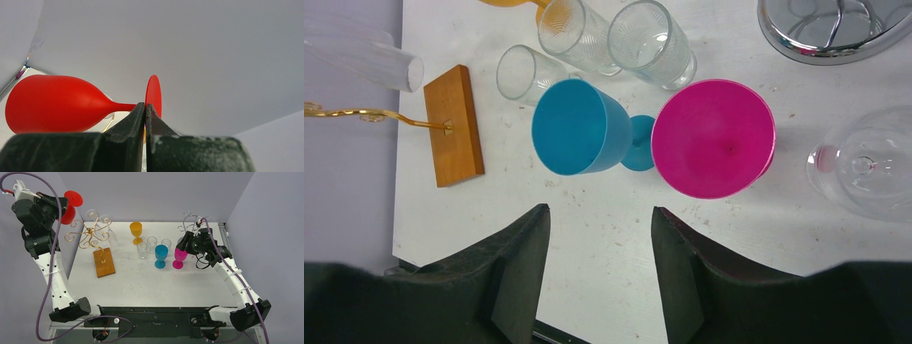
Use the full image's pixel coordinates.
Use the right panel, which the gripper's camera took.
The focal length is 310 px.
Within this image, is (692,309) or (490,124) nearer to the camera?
(692,309)

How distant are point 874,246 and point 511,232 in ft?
1.154

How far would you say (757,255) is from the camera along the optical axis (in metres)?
0.347

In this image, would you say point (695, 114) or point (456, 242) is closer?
point (695, 114)

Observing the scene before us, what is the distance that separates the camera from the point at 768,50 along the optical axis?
342 millimetres

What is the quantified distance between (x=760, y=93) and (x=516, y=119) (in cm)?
37.5

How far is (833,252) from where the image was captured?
12.27 inches

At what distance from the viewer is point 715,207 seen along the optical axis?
370 mm

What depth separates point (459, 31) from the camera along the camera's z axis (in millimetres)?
609

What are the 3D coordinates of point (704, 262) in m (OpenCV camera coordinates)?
(0.025, 0.023, 0.080)

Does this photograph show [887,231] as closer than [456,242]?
Yes

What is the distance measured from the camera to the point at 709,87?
0.708 ft

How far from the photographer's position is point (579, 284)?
468 millimetres

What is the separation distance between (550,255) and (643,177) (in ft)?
0.667

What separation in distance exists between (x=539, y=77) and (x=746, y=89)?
0.241m

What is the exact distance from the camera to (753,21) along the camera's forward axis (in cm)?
35.0

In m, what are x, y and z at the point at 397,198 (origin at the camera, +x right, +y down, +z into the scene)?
(-0.487, 0.064, 0.722)

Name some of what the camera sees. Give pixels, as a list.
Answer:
- clear stemmed glass (870, 172)
